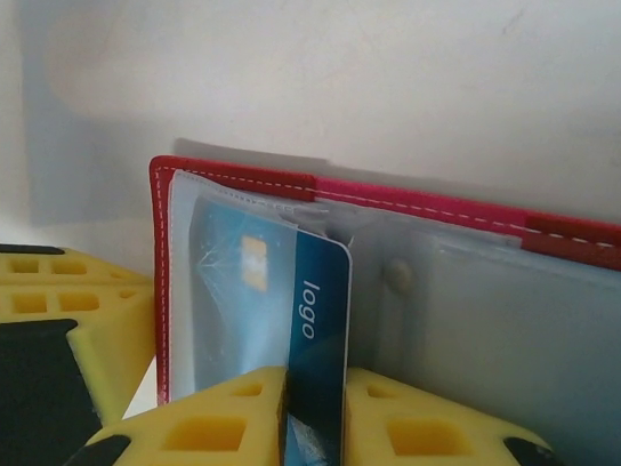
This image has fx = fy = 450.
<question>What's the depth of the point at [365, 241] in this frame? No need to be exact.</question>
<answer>9 cm</answer>
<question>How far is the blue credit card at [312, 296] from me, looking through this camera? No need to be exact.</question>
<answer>8 cm</answer>
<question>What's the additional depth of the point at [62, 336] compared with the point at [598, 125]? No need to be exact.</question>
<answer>4 cm</answer>
